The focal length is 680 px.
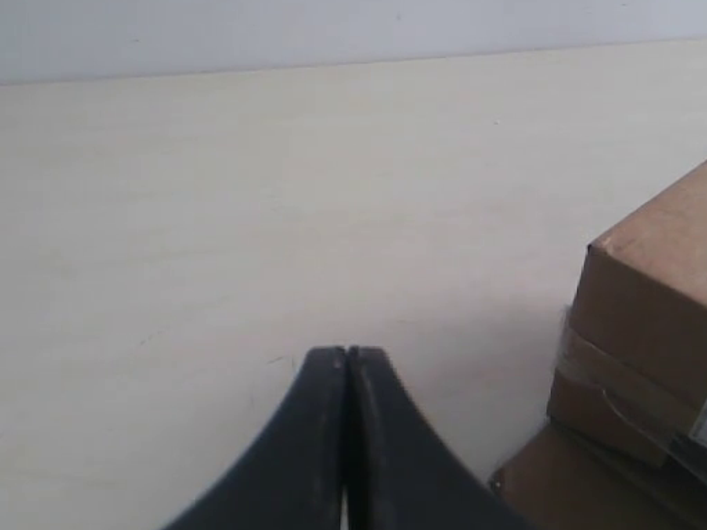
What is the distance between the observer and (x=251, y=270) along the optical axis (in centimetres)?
41.8

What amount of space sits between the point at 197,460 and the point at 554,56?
57.7 centimetres

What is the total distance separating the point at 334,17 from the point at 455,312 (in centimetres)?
37.3

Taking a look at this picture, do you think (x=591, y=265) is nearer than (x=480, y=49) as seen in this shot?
Yes

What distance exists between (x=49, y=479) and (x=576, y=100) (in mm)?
526

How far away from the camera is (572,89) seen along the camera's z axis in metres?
0.644

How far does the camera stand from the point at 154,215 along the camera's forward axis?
462 mm

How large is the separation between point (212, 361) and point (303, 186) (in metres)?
0.177

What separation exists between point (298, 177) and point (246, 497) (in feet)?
1.449

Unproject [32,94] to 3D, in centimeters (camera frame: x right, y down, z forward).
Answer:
(-28.6, -15.2, 60.0)

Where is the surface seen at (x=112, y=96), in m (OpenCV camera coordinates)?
(-0.216, -0.151, 0.602)

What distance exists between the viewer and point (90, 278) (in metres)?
0.408

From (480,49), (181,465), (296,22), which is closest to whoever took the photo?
(181,465)

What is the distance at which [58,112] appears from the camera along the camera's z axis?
0.573m

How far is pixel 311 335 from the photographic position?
0.377 m

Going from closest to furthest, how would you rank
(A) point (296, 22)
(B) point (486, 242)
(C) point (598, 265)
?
(C) point (598, 265)
(B) point (486, 242)
(A) point (296, 22)

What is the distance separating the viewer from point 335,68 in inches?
26.25

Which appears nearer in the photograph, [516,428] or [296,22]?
[516,428]

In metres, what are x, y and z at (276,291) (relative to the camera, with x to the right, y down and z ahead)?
(-0.046, 0.015, 0.404)

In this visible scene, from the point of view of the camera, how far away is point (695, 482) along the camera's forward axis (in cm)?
28.5

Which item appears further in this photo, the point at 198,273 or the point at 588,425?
the point at 198,273

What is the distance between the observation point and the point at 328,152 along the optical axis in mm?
534

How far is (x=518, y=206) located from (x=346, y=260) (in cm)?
13.9
